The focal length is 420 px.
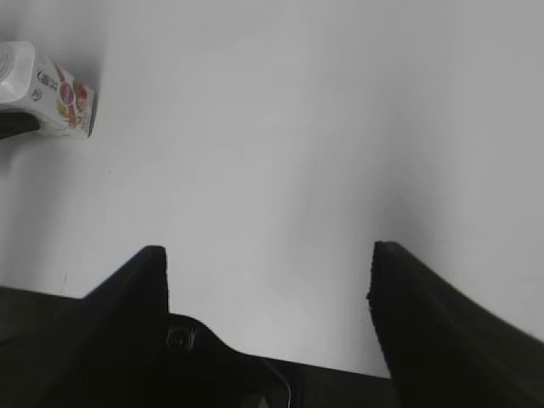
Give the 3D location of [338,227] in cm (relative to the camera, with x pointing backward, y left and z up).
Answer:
(-38.7, -6.0, -3.6)

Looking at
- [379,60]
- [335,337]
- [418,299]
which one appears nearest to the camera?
[418,299]

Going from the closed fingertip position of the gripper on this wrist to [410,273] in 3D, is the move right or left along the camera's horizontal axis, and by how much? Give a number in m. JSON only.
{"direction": "right", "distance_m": 0.033}

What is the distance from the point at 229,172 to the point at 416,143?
18.2 centimetres

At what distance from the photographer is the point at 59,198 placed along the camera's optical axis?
42.0 centimetres

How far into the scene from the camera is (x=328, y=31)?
1.418 feet

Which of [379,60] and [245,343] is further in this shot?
[379,60]

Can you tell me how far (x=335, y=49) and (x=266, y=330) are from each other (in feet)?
0.925

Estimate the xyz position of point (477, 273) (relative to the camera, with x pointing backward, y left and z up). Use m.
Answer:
(-0.366, -0.177, -0.074)

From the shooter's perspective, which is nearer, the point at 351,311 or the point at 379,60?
the point at 351,311

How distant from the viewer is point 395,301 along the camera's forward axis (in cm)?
10.1

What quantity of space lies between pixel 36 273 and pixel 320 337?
0.909 feet

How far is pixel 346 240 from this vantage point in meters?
0.384

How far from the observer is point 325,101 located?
0.415 metres

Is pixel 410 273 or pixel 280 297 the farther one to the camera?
pixel 280 297

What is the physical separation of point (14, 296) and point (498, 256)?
1.474ft

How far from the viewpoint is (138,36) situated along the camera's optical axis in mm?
453

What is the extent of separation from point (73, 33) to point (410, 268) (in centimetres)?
48.0

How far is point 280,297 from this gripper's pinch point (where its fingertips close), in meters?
0.268

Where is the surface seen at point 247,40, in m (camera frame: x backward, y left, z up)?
(-0.439, 0.027, 0.156)

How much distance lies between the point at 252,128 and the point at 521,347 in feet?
1.189

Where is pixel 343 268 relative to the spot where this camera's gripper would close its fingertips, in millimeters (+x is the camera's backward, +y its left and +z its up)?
(-257, -65, -47)

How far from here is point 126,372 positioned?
0.300ft

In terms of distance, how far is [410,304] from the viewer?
93mm

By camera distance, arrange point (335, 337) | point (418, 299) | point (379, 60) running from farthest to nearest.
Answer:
point (379, 60)
point (335, 337)
point (418, 299)

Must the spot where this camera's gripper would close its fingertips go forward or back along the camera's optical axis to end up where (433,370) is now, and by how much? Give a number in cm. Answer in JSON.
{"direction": "back", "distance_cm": 3.9}

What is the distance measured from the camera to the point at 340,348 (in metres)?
0.364
